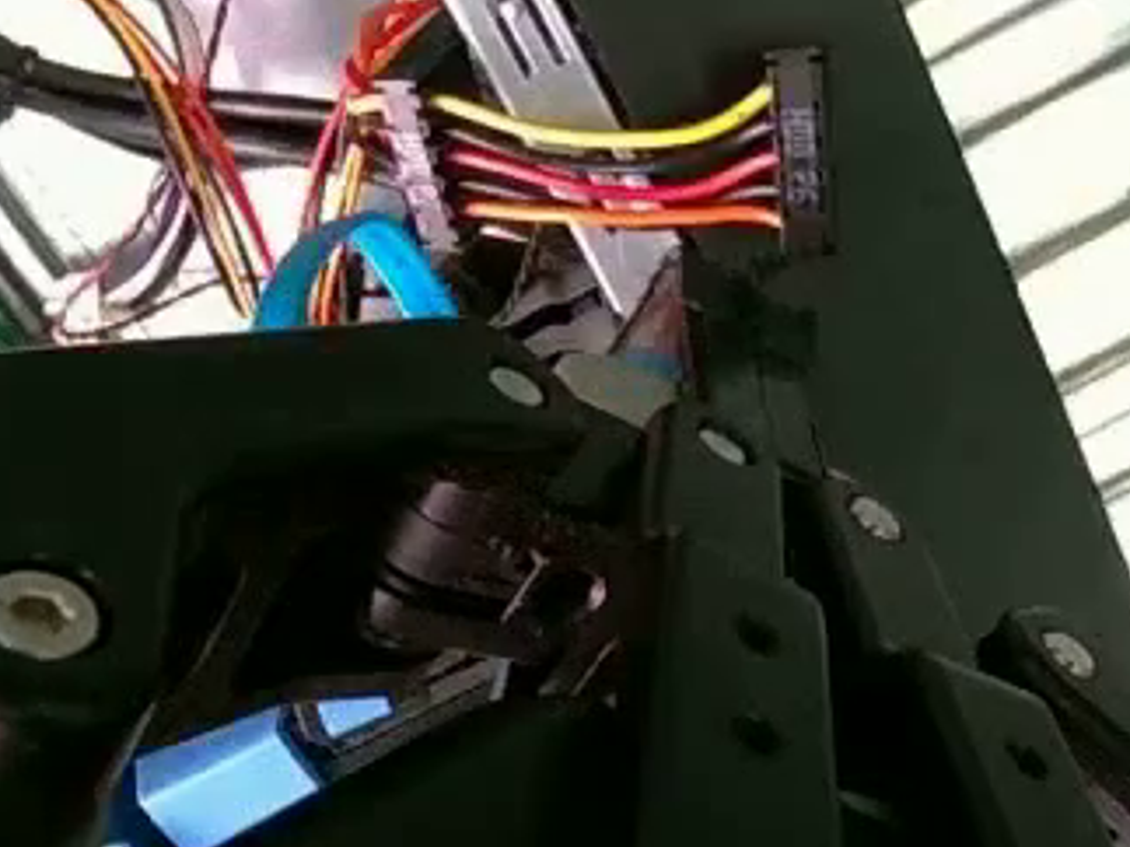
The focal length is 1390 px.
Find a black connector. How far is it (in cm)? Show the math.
Position in the image: (792, 71)
Opposite edges: (793, 50), (806, 252)
Apparent size = sqrt((806 - 793)^2 + (252 - 50)^2) = 202 px
True size ≈ 2.3 cm
Distance = focal length * true size / apparent size = 1390 * 2.3 / 202 = 15.8 cm
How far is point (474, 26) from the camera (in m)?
0.17
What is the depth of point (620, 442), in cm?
12.2
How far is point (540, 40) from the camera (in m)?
0.17
